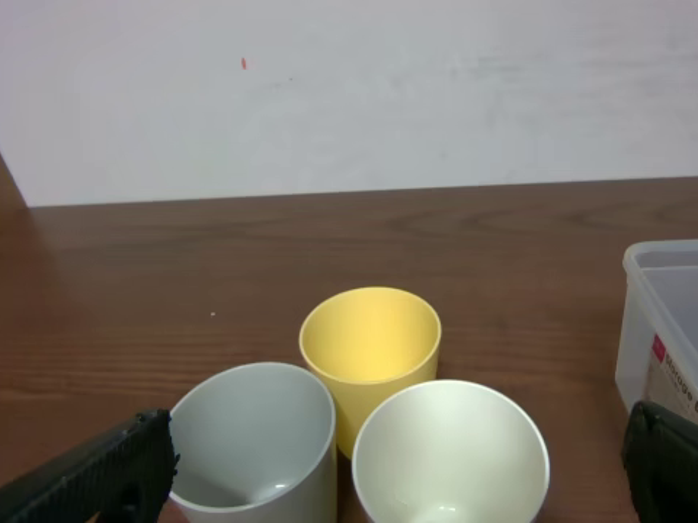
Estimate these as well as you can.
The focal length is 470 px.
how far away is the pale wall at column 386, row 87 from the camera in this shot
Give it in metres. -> 0.529
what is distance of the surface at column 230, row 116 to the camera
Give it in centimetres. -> 58.4
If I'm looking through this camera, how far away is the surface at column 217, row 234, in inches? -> 21.9
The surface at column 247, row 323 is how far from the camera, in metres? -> 0.405
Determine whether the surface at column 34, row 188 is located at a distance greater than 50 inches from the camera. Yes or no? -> No
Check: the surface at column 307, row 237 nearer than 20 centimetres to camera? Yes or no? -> No
